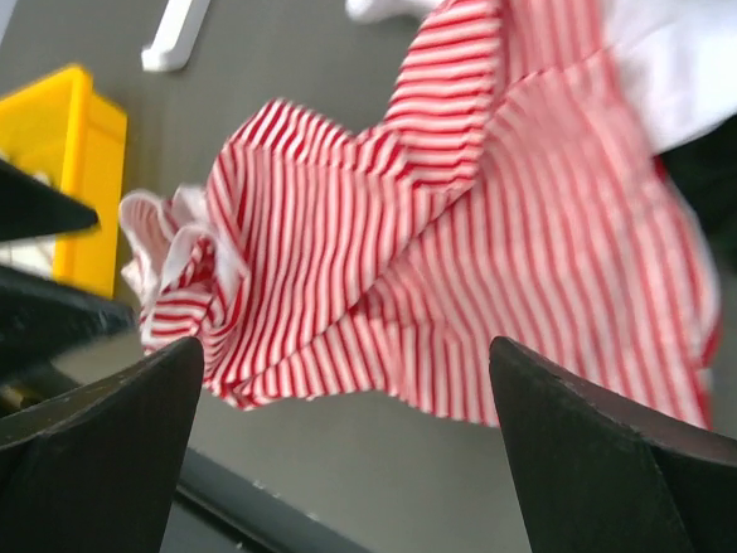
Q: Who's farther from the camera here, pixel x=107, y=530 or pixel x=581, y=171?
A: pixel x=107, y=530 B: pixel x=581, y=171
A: B
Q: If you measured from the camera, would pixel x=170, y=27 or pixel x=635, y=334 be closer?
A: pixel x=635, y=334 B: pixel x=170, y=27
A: A
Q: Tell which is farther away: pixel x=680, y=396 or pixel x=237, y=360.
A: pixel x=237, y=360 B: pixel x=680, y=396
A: A
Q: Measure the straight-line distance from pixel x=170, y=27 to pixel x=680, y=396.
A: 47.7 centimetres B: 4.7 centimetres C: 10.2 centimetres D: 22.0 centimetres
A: A
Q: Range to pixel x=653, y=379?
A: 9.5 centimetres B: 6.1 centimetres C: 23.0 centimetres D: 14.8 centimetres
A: C
